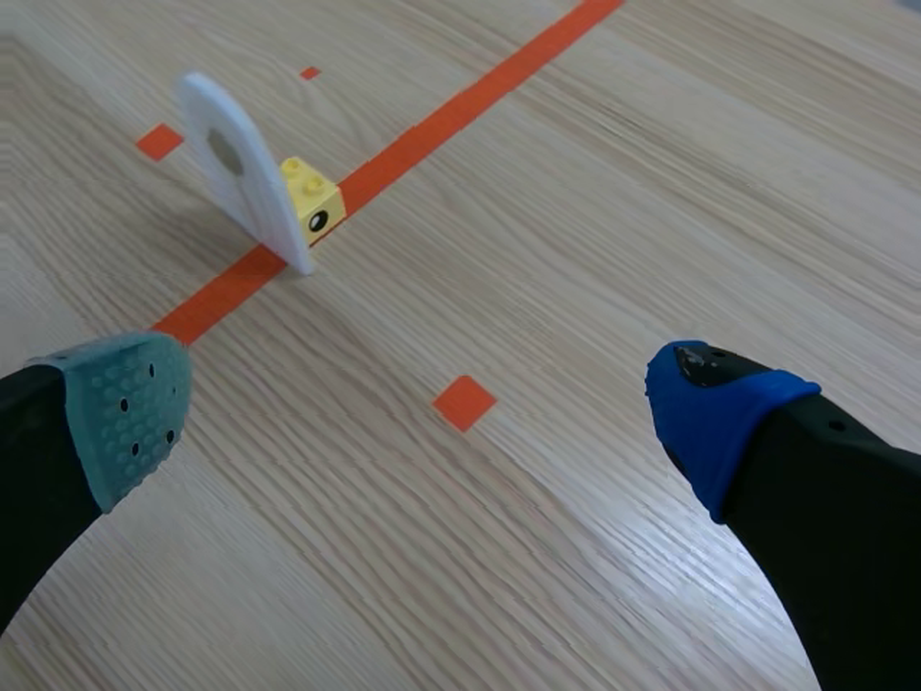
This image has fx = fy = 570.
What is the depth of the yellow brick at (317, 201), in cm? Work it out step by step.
Real span ≈ 3.4 cm
Opposite edges: (303, 160), (328, 231)
Span in pixels = √((328 − 303)² + (231 − 160)²) = 75 px
Distance = focal length × real span / span in pixels = 570 × 3.4 / 75 = 25.8 cm
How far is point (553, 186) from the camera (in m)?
0.29
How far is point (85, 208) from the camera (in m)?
0.28
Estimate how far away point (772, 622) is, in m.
0.20
